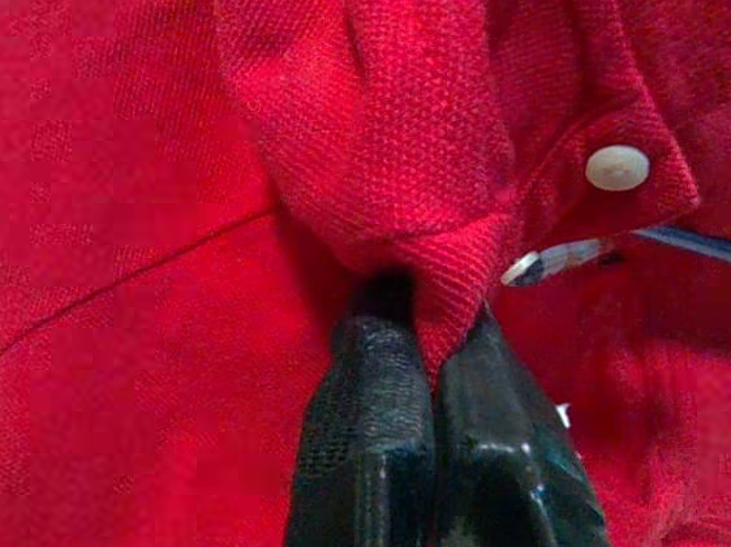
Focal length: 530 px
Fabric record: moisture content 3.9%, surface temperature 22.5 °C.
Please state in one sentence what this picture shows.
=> The picture shows a close-up view of black gripper fingers holding a fold of red fabric that has a white button on it.
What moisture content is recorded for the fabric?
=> The recorded moisture content of the fabric is 3.9%.
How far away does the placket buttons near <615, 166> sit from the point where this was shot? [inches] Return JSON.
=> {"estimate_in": 3.2}
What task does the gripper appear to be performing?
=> The gripper appears to be grasping a fold of a red garment.
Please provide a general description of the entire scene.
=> Two black gripper fingers are pinching a fold of red textured fabric that fills most of the view. A round white button is visible on the fabric at the upper right. Below the button is a slender object with a pale tip and a blue section extending towards the right edge.
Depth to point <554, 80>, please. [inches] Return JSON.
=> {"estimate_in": 3.1}
